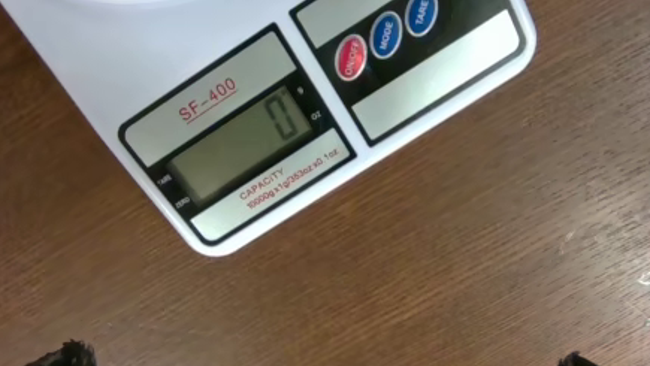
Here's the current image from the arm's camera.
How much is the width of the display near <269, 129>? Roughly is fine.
roughly 2 cm
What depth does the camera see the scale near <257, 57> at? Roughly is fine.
roughly 17 cm
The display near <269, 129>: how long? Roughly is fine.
roughly 5 cm
